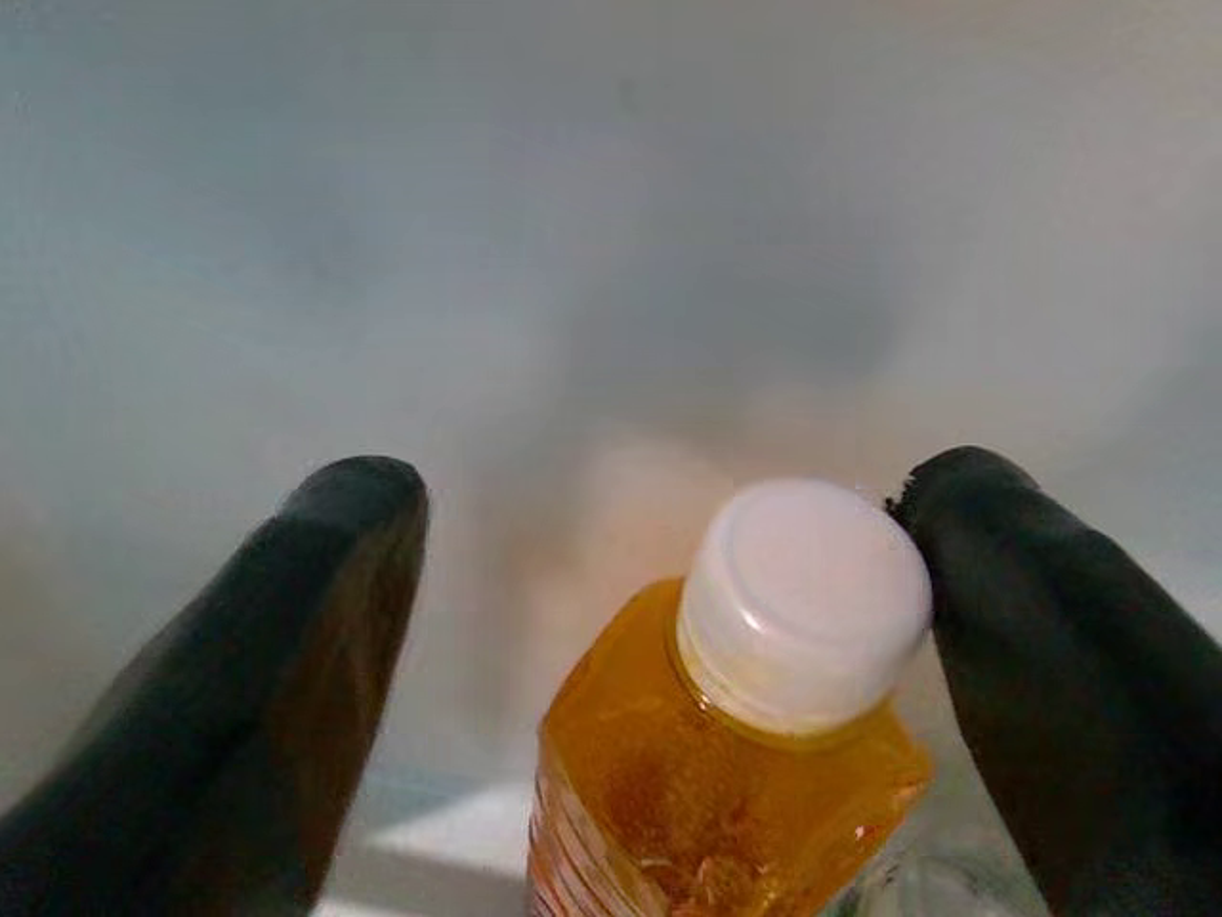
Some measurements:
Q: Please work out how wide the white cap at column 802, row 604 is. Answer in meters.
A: Around 0.026 meters across.
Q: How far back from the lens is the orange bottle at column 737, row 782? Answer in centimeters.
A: Roughly 9.0 centimeters.
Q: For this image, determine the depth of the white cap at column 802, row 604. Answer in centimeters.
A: I'd estimate 8.0 centimeters.
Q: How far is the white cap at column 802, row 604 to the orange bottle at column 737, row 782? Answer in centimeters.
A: Around 2.6 centimeters, point to point.
